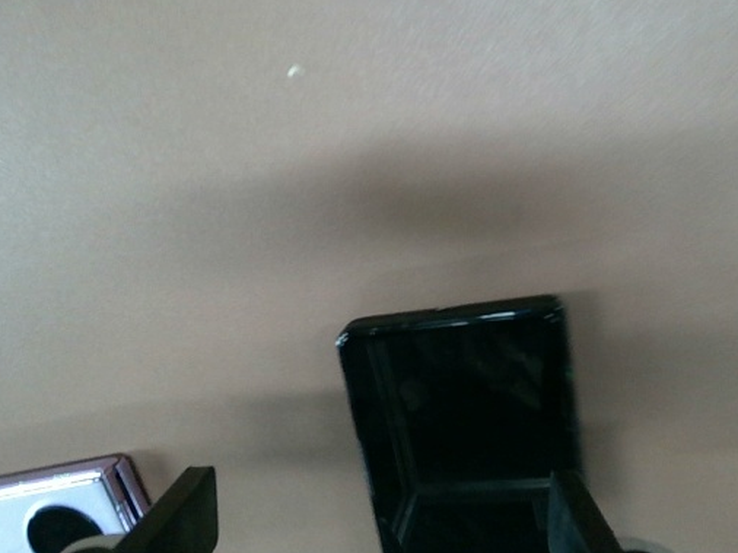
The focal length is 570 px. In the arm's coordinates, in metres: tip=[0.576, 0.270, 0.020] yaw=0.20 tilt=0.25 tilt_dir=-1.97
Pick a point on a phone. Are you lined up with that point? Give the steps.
Phone: pixel (12, 521)
Where the gripper would land: (396, 445)
Error right in the image ~ -0.142 m
Error up in the image ~ -0.037 m
Image right, in the arm's axes = (cos(yaw), sin(yaw)) = (cos(0.20), sin(0.20)) = (0.980, 0.199)
Image up, in the arm's axes = (-sin(yaw), cos(yaw)) = (-0.199, 0.980)
Move = error right * image right + error up * image up = -0.142 * (0.980, 0.199) + (-0.037) * (-0.199, 0.980) = (-0.132, -0.065) m
New position = tip + move = (0.576, 0.270) + (-0.132, -0.065) = (0.444, 0.205) m
Distance to move = sqrt((-0.132)**2 + (-0.065)**2) = 0.147 m
Lined up (within 0.02 m)? 0.147 >= 0.02, so no
